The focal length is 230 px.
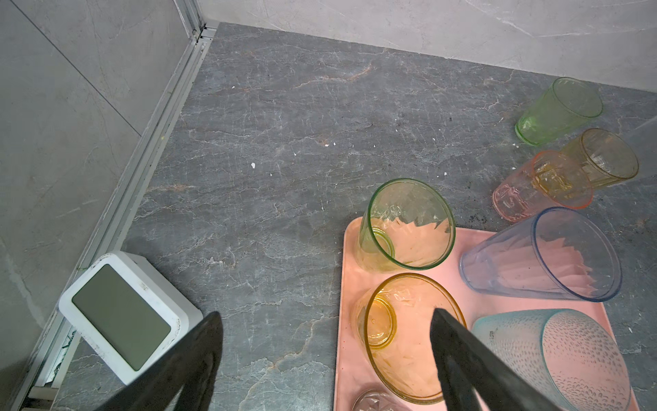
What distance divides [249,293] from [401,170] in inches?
11.85

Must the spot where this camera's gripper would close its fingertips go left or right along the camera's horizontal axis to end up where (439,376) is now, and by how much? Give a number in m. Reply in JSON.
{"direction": "right", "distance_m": 0.044}

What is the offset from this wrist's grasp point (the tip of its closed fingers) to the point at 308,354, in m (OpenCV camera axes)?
(-0.025, 0.136, 0.193)

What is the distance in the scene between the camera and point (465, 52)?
53.7 cm

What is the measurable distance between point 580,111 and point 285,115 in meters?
0.523

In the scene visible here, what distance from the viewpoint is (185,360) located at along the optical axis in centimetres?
7.2

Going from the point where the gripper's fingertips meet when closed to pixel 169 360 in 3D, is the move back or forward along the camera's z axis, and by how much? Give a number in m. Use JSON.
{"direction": "back", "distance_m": 0.027}

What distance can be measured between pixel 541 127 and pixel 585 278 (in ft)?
0.968

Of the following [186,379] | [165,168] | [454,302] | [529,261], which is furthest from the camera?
[165,168]

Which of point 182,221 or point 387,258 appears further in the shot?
point 182,221

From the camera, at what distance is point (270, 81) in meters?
0.457

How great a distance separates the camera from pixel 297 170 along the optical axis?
1.264 ft

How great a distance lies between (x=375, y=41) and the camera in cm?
52.9

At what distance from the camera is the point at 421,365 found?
0.215 meters

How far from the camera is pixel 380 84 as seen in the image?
47.8cm

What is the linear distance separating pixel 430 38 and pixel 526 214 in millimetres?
402

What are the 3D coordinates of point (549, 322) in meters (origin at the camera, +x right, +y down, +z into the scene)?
(0.205, 0.111, 0.213)

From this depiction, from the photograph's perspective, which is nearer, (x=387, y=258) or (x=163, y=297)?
(x=387, y=258)

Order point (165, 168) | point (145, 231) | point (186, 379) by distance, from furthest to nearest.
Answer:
point (165, 168) > point (145, 231) > point (186, 379)

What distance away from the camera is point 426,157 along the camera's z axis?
1.370 feet

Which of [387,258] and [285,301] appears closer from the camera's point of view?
[387,258]

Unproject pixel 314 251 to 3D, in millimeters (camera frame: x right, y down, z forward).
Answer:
(-21, 78, 337)

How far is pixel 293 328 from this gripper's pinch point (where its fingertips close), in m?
0.236

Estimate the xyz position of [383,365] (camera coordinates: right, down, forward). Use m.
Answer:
(0.056, 0.166, 0.237)

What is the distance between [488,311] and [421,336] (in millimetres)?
155

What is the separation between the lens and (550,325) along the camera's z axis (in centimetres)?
21.2

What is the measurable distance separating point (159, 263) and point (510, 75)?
2.510ft
